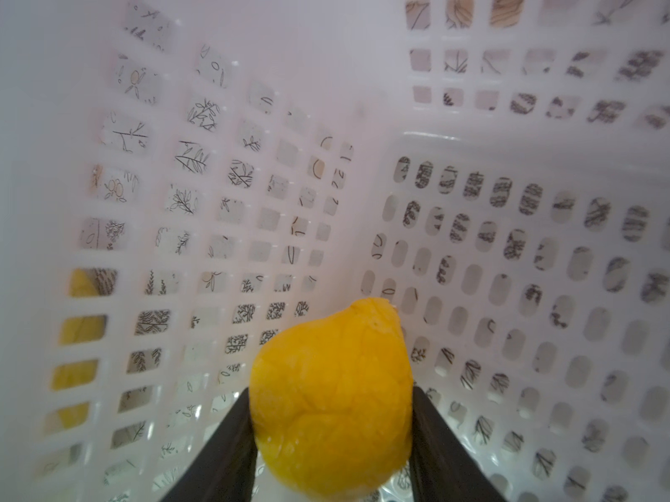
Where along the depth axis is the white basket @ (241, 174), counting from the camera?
about 8.1 cm
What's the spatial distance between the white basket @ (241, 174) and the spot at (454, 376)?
about 10.4 cm
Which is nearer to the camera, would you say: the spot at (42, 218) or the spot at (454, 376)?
the spot at (42, 218)
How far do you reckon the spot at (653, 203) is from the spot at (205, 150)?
about 13.3 cm
